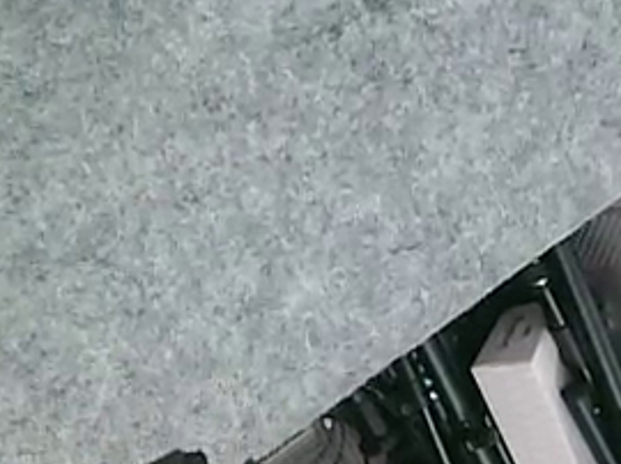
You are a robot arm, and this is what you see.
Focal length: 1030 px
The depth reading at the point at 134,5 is 28.7cm.
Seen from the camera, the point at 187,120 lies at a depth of 29.5cm.
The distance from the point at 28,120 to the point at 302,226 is 8.7cm.
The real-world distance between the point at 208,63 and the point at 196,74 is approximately 0.5cm.
